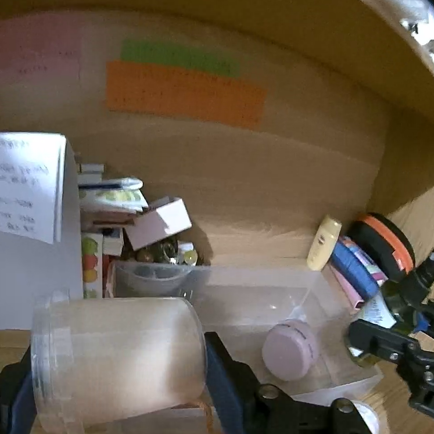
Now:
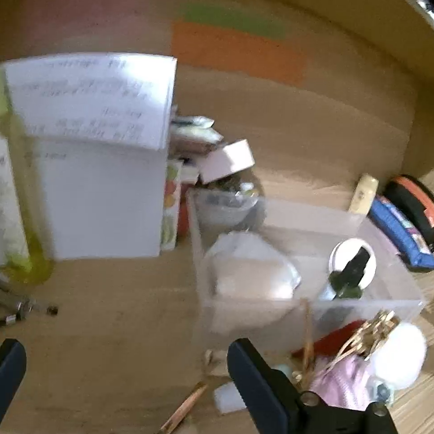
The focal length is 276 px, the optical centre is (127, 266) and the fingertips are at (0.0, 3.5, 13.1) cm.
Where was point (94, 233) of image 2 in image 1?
[15, 307]
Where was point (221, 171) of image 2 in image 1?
[154, 235]
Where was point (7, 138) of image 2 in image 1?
out of view
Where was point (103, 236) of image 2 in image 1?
[24, 310]
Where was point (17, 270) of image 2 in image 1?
out of view
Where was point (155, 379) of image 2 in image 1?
out of view
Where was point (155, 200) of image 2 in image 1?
[72, 278]
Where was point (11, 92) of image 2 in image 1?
out of view
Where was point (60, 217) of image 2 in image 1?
out of view
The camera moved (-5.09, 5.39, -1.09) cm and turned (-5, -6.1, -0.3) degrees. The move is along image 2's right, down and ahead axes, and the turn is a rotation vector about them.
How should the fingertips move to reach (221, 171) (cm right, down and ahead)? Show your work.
Match in image 1: (154, 235)
Lens distortion: too large to triangulate
Estimated depth: about 30.2 cm
Right of the camera: about 11.2 cm
Down from the camera: about -11.3 cm
From the fingertips = (right, down, depth) - fingertips = (11.2, -11.3, 30.2) - (0.0, 3.5, 13.1) = (11.2, -14.8, 17.1) cm
Would the fingertips close on that exact spot? no
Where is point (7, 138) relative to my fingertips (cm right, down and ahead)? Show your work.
Match in image 1: out of view, so can't triangulate
Estimated depth: about 18.5 cm
Right of the camera: about -9.4 cm
Down from the camera: about -10.0 cm
From the fingertips = (right, down, depth) - fingertips = (-9.4, -10.0, 18.5) - (0.0, 3.5, 13.1) = (-9.4, -13.5, 5.4) cm
Would the fingertips close on that exact spot? no
